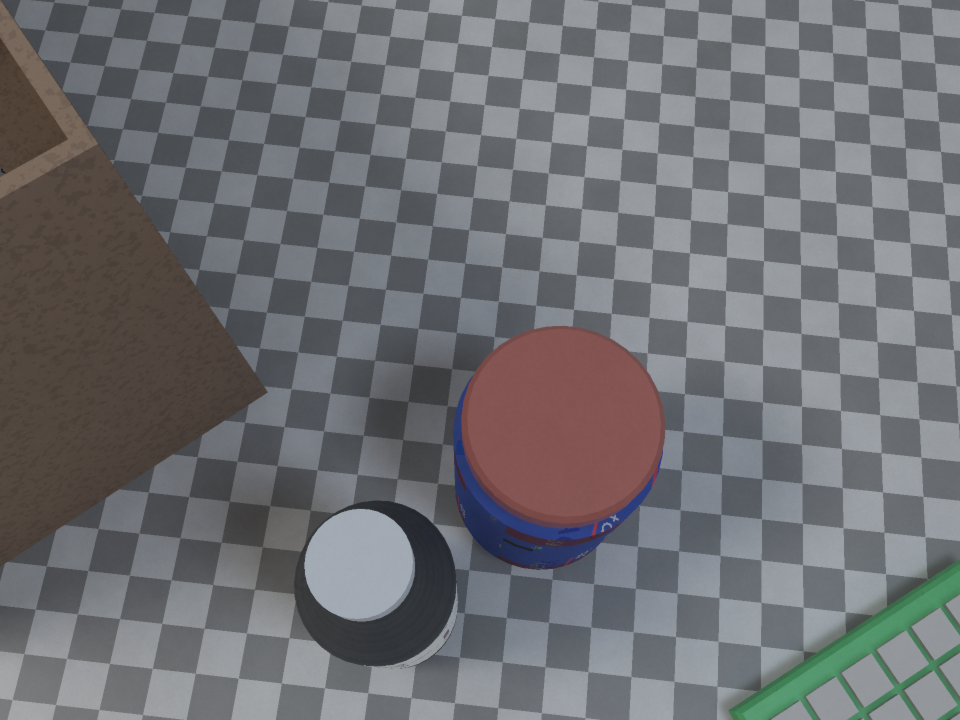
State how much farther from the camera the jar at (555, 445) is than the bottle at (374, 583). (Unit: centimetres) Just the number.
6.1
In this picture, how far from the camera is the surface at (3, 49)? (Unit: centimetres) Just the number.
50.3
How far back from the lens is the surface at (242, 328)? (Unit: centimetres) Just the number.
45.6
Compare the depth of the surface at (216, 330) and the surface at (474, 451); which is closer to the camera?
surface at (474, 451)
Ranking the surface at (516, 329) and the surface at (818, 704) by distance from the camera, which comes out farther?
surface at (516, 329)
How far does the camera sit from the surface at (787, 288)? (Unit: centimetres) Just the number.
46.8
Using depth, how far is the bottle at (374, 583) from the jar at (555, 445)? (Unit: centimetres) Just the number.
8.9
